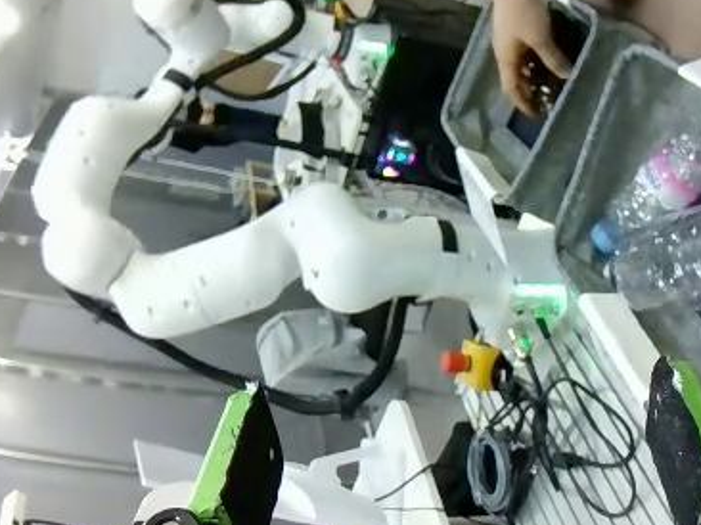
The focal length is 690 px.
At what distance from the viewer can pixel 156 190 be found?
5.15m

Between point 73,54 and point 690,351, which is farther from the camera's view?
point 73,54

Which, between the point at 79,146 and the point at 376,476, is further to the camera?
the point at 376,476

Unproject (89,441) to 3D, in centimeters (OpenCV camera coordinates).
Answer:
(-128.6, 87.1, 318.3)

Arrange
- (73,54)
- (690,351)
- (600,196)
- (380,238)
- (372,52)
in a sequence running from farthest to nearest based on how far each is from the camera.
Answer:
(73,54) → (372,52) → (380,238) → (600,196) → (690,351)

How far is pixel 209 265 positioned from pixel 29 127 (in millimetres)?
4752

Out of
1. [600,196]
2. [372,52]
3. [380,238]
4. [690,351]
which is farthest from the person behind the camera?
[372,52]

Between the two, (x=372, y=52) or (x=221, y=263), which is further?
(x=372, y=52)

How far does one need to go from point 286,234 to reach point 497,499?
1.689 feet

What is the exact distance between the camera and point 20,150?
461.8cm

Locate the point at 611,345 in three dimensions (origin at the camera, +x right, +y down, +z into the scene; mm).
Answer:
(211, 70, 539)

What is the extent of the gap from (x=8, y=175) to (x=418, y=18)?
3486 millimetres

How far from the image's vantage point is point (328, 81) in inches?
83.37

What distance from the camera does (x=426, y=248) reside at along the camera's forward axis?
911 mm

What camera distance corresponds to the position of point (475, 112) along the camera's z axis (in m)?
0.91

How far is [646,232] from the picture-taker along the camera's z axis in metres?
0.58

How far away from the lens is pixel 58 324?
3.66 m

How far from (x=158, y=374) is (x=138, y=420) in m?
0.38

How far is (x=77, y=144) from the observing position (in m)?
0.89

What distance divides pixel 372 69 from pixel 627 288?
1.46 metres

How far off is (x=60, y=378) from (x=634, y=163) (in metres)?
3.37

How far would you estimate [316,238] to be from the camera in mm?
875

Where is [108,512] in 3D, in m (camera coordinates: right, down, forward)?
(-1.120, 1.131, 2.924)
